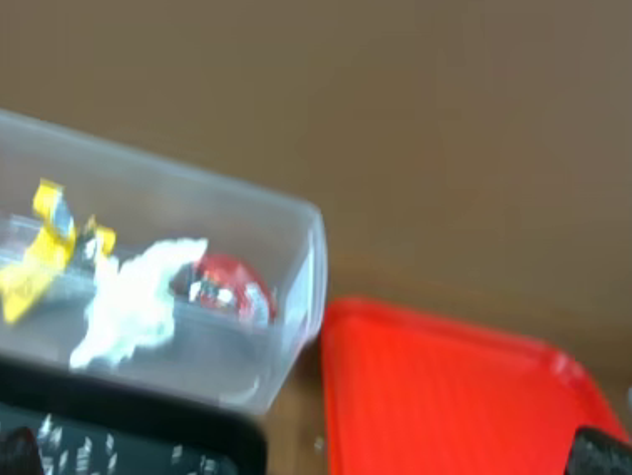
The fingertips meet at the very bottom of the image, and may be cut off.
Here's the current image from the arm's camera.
The black tray at (176,439) lies to the gripper's left.
